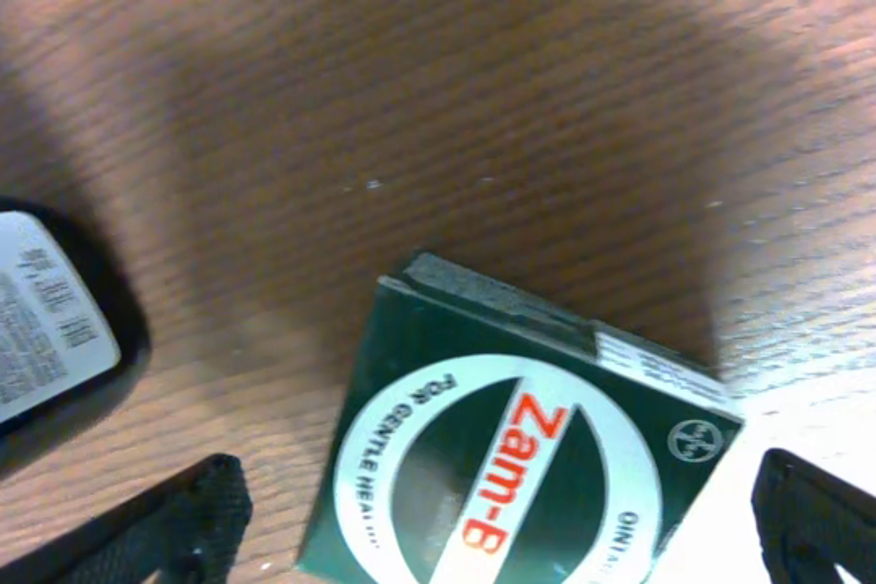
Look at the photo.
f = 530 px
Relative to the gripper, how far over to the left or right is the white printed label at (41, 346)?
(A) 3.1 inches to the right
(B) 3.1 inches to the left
(B)

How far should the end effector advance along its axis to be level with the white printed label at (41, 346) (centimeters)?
0.8 centimeters

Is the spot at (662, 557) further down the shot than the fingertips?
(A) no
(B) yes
(B)

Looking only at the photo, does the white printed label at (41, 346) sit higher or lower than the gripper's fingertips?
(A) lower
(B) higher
(B)

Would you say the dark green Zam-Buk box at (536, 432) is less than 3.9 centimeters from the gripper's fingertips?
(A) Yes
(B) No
(A)

